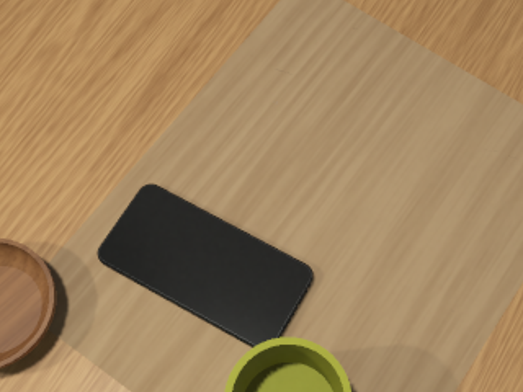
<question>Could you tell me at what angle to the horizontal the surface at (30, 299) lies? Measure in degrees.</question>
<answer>0</answer>
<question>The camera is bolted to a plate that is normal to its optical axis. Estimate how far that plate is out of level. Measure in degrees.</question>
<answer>25</answer>
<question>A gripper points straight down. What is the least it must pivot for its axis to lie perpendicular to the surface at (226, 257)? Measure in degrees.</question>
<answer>0</answer>
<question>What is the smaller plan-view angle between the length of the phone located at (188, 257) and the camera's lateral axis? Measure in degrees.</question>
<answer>30</answer>
